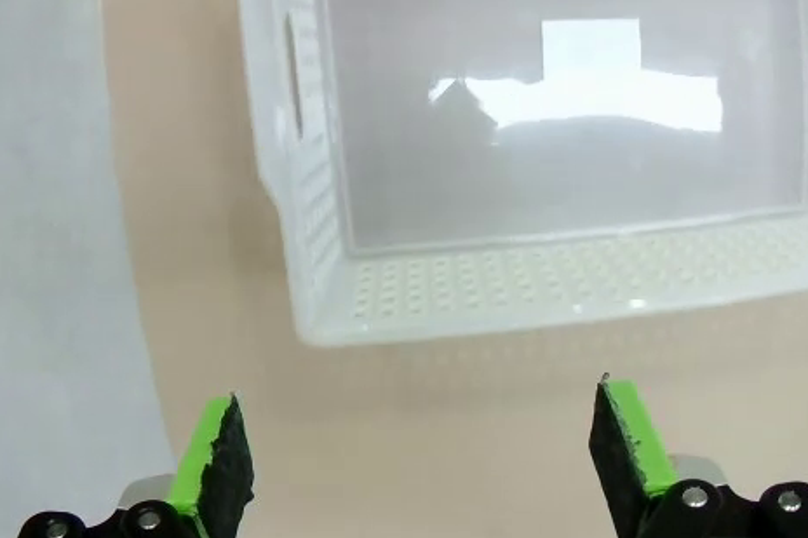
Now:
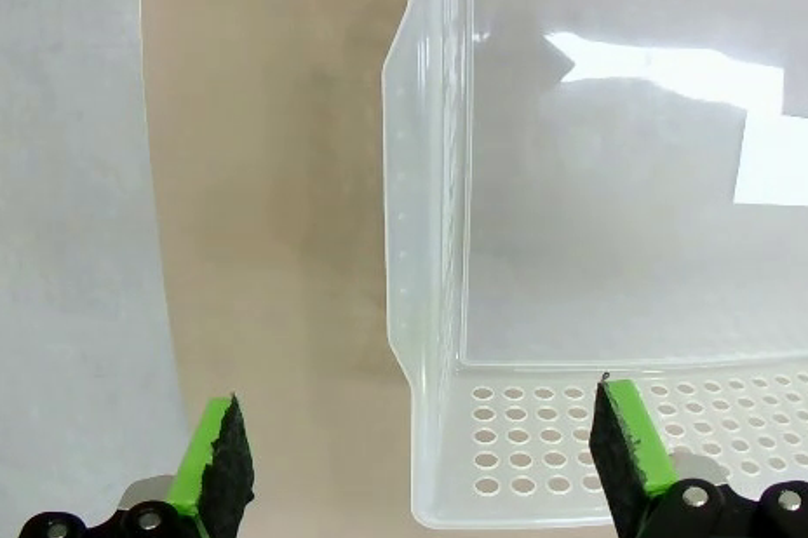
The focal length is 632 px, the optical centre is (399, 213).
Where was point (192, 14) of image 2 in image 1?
[136, 6]
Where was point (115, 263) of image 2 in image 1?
[101, 317]
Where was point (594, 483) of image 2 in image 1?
[455, 310]
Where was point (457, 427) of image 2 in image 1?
[347, 288]
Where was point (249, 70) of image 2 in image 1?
[178, 40]
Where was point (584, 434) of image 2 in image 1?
[451, 285]
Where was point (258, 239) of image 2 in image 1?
[191, 166]
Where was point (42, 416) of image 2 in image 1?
[42, 477]
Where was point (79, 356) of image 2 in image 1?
[73, 412]
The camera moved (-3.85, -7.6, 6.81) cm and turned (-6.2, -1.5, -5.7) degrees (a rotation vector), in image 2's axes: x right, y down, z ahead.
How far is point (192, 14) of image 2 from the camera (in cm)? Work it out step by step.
In image 1: (136, 6)
Lens distortion: too large to triangulate
Depth by eye ≈ 20.7 cm
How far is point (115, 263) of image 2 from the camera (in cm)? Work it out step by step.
In image 1: (101, 317)
Lens distortion: too large to triangulate
Depth by eye ≈ 118.2 cm
